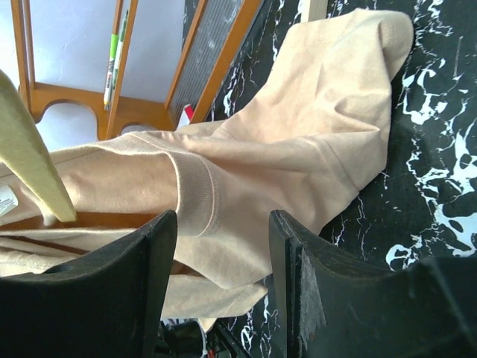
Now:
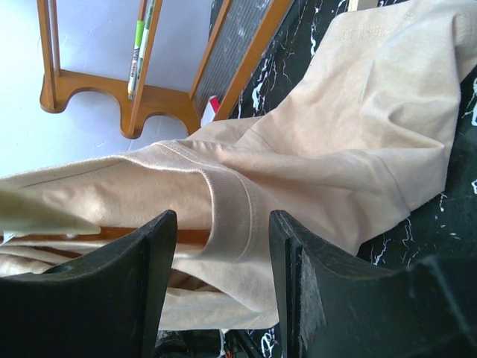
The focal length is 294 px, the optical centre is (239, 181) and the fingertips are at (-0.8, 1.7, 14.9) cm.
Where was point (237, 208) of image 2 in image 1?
[200, 184]
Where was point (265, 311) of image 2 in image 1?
[238, 293]
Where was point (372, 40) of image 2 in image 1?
[322, 47]
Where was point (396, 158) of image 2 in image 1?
[340, 141]
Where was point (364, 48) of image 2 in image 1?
[316, 54]
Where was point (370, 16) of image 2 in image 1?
[319, 26]
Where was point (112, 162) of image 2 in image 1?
[87, 152]
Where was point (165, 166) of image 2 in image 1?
[135, 152]
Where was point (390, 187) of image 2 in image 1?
[335, 166]
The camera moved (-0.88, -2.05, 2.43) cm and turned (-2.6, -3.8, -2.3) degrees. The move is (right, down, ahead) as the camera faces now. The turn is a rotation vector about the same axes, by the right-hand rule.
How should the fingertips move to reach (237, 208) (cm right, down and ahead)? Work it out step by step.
Same point in image 1: (200, 184)
Lens distortion: small
With the camera's turn undone = (200, 184) rotated by (2.6, 3.8, 2.3) degrees = (220, 170)
Disparity in y = 170 - 208 = -38 px
Pixels from centre = 170 - 181 = -11 px
Depth = (focal length * move down - pixels from centre * move ahead) / disparity = (294 * (-2.05) - (-11) * 2.43) / (-38) = (-602.7 - (-26.73)) / (-38) = -575.97 / (-38) = 15.2 cm
Right of the camera = (x - centre x) * depth / focal length = (237 - 239) * 15.2 / 294 = -0.1 cm
Down from the camera = (y - centre y) * depth / focal length = (208 - 181) * 15.2 / 294 = 1.4 cm
Offset = (right, down, depth) - fingertips = (-0.1, 1.4, 15.2) - (-0.8, 1.7, 14.9) = (0.7, -0.3, 0.3) cm
Between the fingers? yes
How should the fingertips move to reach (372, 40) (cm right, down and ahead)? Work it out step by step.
Same point in image 1: (322, 47)
Lens distortion: small
With the camera's turn undone = (322, 47) rotated by (2.6, 3.8, 2.3) degrees = (351, 31)
Disparity in x = 351 - 372 = -21 px
Pixels from centre = 351 - 239 = 112 px
Depth = (focal length * move right - pixels from centre * move ahead) / disparity = (294 * (-0.88) - 112 * 2.43) / (-21) = (-258.72 - 272.16) / (-21) = -530.88 / (-21) = 25.3 cm
Right of the camera ~ 11.6 cm
Down from the camera ~ -12.3 cm
Offset = (right, down, depth) - fingertips = (11.6, -12.3, 25.3) - (-0.8, 1.7, 14.9) = (12.4, -14.0, 10.4) cm
Between the fingers? no
